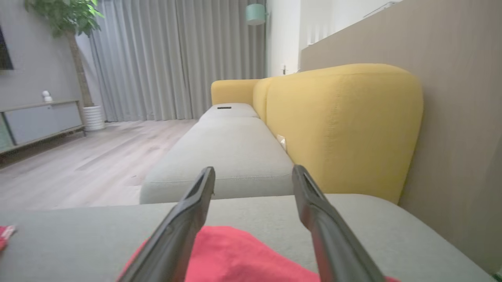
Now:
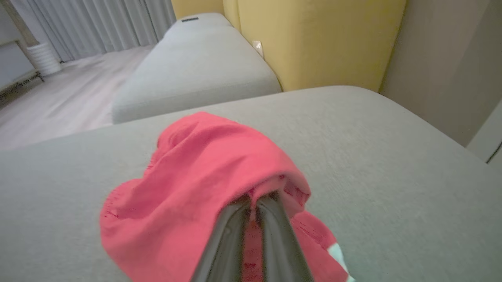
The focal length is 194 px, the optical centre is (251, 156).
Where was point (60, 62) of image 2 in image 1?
[105, 121]
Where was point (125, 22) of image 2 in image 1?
[169, 99]
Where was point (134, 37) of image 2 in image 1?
[174, 111]
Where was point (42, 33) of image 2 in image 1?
[99, 98]
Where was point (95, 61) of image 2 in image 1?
[135, 126]
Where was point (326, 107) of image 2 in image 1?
[353, 222]
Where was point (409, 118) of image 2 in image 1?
[439, 246]
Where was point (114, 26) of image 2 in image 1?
[159, 102]
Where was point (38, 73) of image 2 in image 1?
[83, 128]
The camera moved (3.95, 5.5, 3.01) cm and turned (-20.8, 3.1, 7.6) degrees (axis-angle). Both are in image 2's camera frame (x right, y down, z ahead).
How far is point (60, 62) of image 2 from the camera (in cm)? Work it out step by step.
In image 1: (105, 121)
Lens distortion: too large to triangulate
Depth: about 295.2 cm
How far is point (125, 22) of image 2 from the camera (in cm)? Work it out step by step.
In image 1: (169, 99)
Lens distortion: too large to triangulate
Depth: about 284.4 cm
